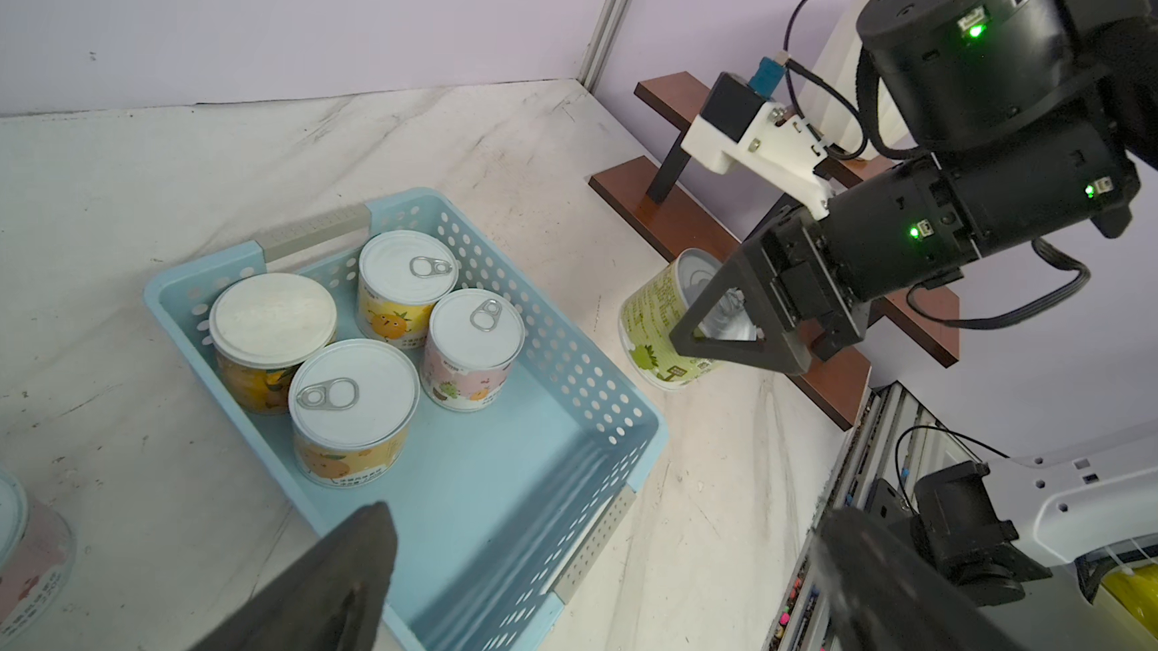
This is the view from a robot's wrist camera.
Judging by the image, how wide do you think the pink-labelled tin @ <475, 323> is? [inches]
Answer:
2.7
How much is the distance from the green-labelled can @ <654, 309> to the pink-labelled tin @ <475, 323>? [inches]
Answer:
6.1
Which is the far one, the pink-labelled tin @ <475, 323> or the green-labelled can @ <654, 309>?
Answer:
pink-labelled tin
